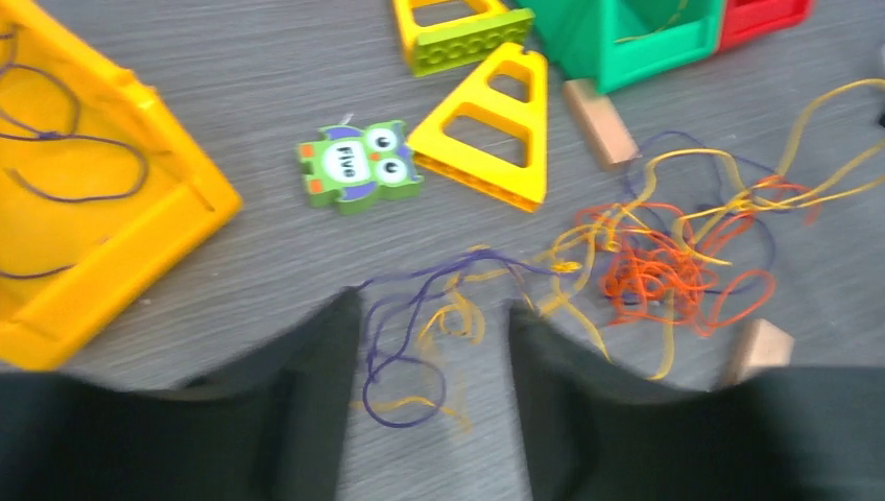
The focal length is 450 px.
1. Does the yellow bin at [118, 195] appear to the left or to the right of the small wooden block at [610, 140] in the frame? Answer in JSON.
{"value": "left"}
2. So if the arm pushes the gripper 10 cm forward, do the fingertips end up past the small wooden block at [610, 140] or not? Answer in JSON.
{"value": false}
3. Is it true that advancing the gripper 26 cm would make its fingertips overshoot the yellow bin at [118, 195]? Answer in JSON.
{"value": true}
